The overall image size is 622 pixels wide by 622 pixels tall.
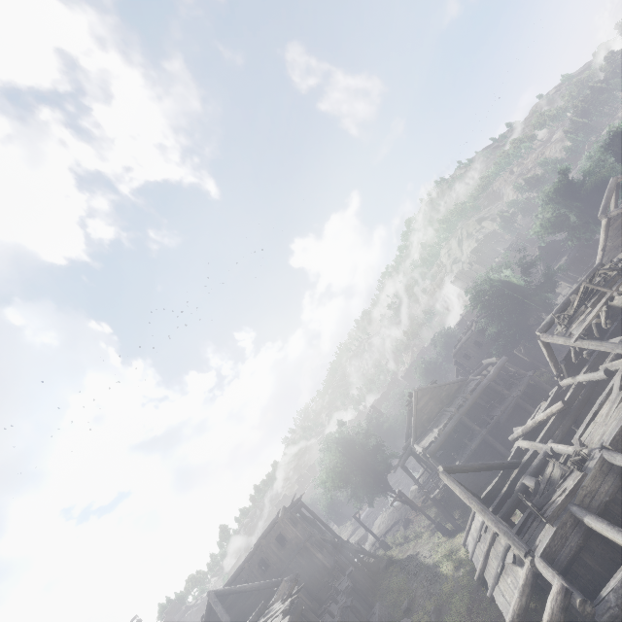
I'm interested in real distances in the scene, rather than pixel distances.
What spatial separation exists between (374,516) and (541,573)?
62036 millimetres

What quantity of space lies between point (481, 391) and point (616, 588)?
20.7 m

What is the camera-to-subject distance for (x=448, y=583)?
64.5ft

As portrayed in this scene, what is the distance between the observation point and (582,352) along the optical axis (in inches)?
757

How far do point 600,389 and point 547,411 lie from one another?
4.69 meters

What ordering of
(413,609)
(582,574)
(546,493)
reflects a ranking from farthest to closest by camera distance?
(413,609) > (546,493) > (582,574)

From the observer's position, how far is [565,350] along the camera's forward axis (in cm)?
3422

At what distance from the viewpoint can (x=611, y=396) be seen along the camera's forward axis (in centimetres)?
1326

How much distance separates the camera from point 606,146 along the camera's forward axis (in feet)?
133

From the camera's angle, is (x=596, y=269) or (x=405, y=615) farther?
(x=405, y=615)

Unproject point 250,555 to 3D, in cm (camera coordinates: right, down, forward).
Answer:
(-510, 2052, 2611)

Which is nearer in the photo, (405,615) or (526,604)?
(526,604)

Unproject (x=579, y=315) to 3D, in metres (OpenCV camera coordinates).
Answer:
(13.79, 0.22, 15.96)

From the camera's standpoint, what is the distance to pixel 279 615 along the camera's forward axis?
48.6 ft

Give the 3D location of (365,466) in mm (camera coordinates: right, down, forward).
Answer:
(6720, 19091, 38062)

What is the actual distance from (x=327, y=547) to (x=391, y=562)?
6.85 metres

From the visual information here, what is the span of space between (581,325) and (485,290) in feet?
70.5

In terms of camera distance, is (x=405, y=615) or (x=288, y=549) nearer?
(x=405, y=615)

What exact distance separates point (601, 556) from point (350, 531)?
69219mm

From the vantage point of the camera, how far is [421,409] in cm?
3059

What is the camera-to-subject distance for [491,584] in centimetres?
1289

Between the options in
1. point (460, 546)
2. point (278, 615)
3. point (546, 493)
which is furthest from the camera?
point (460, 546)

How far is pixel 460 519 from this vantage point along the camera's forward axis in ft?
84.1
